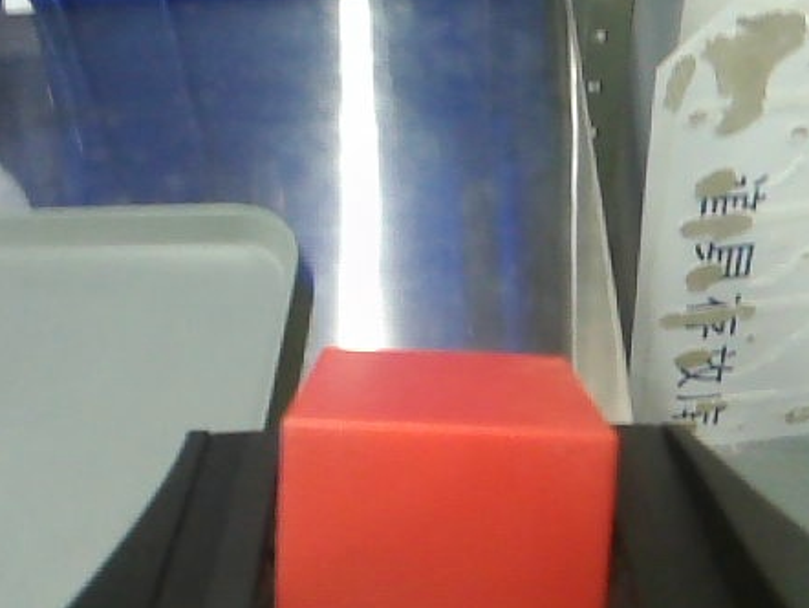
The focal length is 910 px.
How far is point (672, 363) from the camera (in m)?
1.082
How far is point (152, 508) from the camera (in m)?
0.095
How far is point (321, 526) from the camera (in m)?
0.086
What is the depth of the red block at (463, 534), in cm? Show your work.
True size: about 3.2 cm
Edges: (277, 528), (612, 540)
Size in the image = sqrt((612 - 277)^2 + (540 - 528)^2) = 335 px
Distance = focal length * true size / size in the image = 910 * 3.2 / 335 = 8.7 cm
